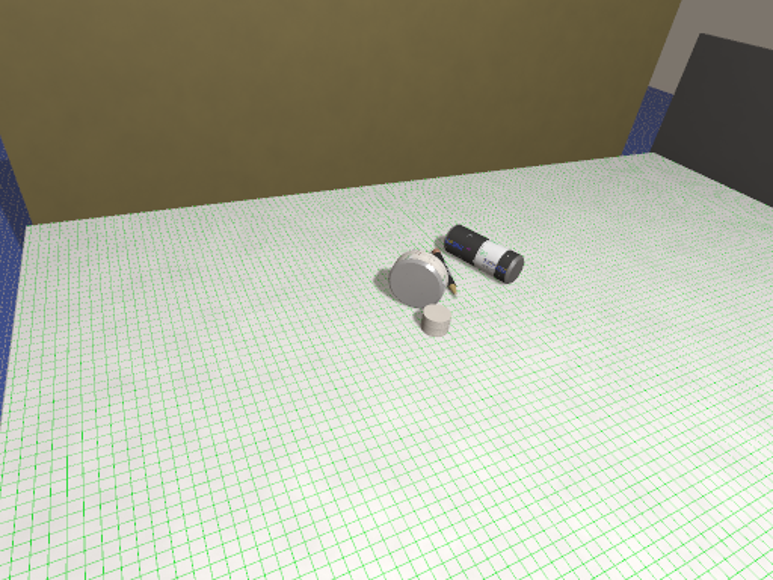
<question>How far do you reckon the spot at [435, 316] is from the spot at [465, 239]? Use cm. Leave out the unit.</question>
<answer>20.0</answer>
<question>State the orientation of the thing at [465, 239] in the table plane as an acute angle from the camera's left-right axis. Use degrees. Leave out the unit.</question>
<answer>44</answer>
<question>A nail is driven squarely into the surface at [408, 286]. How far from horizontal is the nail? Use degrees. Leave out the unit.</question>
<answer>0</answer>
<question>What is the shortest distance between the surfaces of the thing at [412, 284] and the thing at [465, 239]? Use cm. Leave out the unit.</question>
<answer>10.9</answer>
